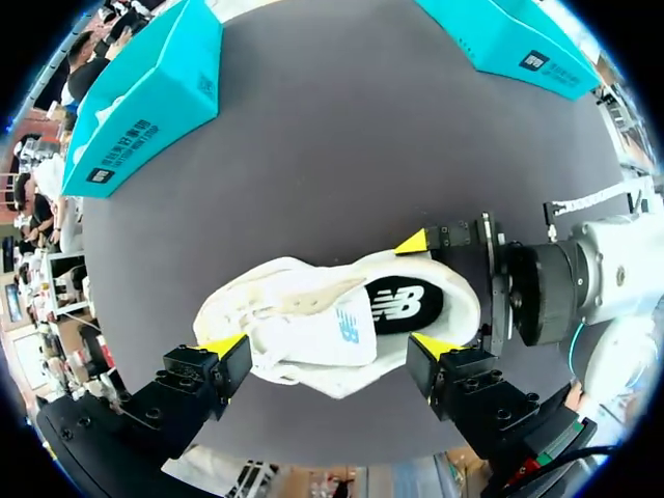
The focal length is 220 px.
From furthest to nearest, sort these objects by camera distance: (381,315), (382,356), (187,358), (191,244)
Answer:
1. (191,244)
2. (381,315)
3. (382,356)
4. (187,358)

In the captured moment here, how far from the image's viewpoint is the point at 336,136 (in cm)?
23.0

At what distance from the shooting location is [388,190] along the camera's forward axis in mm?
229

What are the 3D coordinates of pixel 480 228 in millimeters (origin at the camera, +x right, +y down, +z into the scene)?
(133, -22, 160)

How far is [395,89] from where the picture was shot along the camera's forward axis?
216 mm

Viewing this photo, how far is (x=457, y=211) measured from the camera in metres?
0.22

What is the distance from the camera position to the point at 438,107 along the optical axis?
21.1cm

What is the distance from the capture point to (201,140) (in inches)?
9.83

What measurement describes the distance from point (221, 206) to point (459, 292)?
0.27 meters

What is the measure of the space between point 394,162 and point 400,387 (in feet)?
0.93

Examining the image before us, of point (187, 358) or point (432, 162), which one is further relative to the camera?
point (432, 162)

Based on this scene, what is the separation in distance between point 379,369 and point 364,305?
0.06 meters

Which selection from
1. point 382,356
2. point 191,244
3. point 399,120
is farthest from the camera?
point 191,244

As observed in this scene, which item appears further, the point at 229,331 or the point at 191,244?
the point at 191,244

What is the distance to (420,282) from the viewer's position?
0.636 feet

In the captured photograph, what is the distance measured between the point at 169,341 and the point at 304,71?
1.578ft

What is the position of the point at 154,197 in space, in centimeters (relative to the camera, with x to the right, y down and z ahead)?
(-29.0, -9.3, 26.7)

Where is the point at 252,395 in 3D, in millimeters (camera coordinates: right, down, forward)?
(-120, 219, 272)

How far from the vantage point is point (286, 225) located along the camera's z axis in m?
0.24

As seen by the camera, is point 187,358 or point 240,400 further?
point 240,400

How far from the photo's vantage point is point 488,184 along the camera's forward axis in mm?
212

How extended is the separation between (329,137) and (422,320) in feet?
0.73

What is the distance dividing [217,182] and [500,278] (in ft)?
1.09
